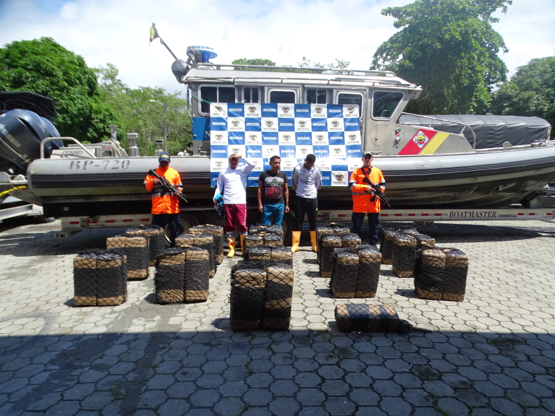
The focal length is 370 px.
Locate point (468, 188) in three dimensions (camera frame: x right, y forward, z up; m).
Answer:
(3.74, 7.21, 0.39)

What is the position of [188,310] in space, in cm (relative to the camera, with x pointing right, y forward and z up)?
(-97, 402, -112)

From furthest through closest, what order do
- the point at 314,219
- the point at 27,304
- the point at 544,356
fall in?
the point at 314,219 > the point at 27,304 > the point at 544,356

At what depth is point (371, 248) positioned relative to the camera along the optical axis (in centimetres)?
439

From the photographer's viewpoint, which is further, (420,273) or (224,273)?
(224,273)

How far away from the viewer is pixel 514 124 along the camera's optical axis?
36.3ft

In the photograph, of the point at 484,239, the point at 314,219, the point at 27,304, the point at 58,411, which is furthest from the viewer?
the point at 484,239

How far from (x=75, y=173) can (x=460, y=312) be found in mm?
6042

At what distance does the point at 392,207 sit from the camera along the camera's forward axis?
734cm

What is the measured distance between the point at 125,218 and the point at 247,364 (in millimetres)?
4639

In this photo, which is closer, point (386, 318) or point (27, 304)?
point (386, 318)

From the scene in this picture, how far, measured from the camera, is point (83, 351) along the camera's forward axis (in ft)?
10.3

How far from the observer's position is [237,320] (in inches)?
137

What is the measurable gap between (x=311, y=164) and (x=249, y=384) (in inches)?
160

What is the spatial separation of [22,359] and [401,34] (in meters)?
22.0

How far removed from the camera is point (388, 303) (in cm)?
426

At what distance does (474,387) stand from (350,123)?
5212mm

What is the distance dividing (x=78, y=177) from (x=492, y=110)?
23093mm

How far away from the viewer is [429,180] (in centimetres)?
688

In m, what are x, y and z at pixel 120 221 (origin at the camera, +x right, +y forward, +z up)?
(-2.84, 6.69, -0.24)

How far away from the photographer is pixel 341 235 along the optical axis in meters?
5.39

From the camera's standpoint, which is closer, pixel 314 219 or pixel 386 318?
pixel 386 318

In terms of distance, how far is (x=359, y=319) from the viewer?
3467 millimetres
